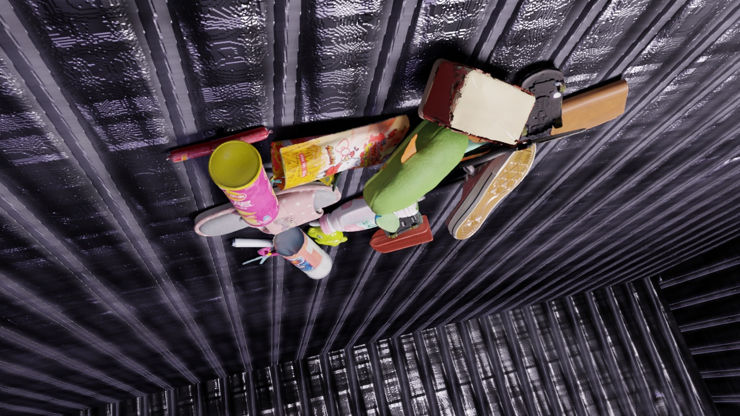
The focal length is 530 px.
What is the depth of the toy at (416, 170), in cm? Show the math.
Edge pixels: (377, 224), (466, 135)
True size parallel to the image plane ≈ 20.0 cm
Size in pixels = √((466 − 377)² + (224 − 135)²) = 126 px
Depth = focal length × true size ÷ size in pixels = 530 × 20.0 ÷ 126 = 84.1 cm
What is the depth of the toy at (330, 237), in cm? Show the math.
Edge pixels: (306, 231), (346, 240)
True size parallel to the image plane ≈ 9.0 cm
Size in pixels = √((346 − 306)² + (240 − 231)²) = 41 px
Depth = focal length × true size ÷ size in pixels = 530 × 9.0 ÷ 41 = 116.3 cm
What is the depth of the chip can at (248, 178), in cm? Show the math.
Edge pixels: (218, 145), (275, 218)
True size parallel to the image plane ≈ 14.1 cm
Size in pixels = √((275 − 218)² + (218 − 145)²) = 93 px
Depth = focal length × true size ÷ size in pixels = 530 × 14.1 ÷ 93 = 80.4 cm
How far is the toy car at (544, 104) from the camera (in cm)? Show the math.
Edge pixels: (542, 69), (544, 133)
True size parallel to the image plane ≈ 10.1 cm
Size in pixels = √((544 − 542)² + (133 − 69)²) = 64 px
Depth = focal length × true size ÷ size in pixels = 530 × 10.1 ÷ 64 = 83.6 cm
